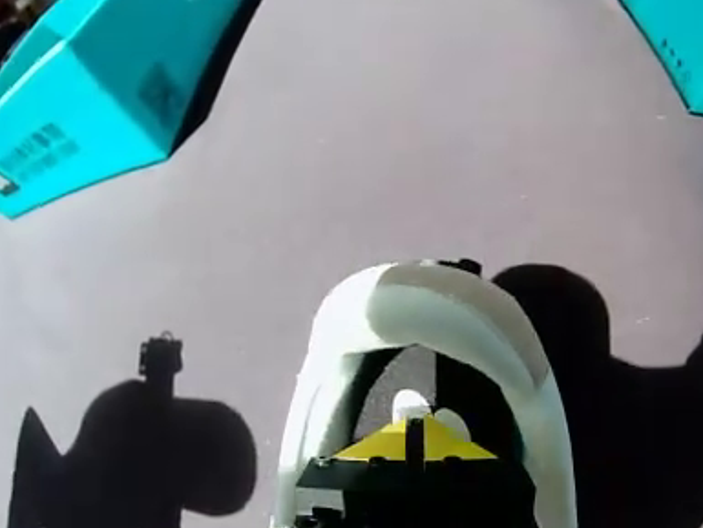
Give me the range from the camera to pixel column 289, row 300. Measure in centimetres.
21.1 centimetres.
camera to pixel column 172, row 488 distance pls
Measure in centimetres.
19.0 centimetres.
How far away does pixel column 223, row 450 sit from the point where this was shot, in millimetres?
191 millimetres.
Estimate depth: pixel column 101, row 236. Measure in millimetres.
285 millimetres.
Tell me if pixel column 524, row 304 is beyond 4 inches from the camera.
Yes.
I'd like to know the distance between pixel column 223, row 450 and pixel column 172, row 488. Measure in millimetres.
52 millimetres.
